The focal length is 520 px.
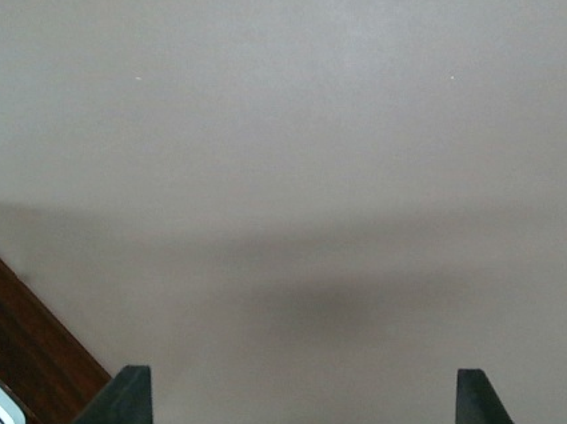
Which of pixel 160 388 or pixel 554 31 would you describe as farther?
pixel 160 388

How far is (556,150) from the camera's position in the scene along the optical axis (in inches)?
20.57

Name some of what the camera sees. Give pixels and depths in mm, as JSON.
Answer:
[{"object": "cabinet", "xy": [3, 323], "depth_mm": 579}]

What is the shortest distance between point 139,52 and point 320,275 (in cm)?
31.2

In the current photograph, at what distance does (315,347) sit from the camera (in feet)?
2.00

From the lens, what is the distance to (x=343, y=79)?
1.759 feet

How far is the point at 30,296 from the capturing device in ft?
2.05

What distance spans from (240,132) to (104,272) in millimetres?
230

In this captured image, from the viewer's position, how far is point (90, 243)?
0.62m

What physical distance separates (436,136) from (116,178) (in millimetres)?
355

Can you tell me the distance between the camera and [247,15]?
534 mm

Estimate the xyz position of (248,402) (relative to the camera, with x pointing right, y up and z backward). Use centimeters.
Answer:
(-4.0, -22.7, -63.9)

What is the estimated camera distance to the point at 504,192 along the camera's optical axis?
1.773 feet

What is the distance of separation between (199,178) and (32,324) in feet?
0.80

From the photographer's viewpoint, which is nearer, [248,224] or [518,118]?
[518,118]

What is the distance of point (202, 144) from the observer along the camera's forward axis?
0.57 m

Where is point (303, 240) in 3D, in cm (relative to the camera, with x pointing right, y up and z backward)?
(2.3, -3.2, -58.3)

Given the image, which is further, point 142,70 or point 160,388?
point 160,388
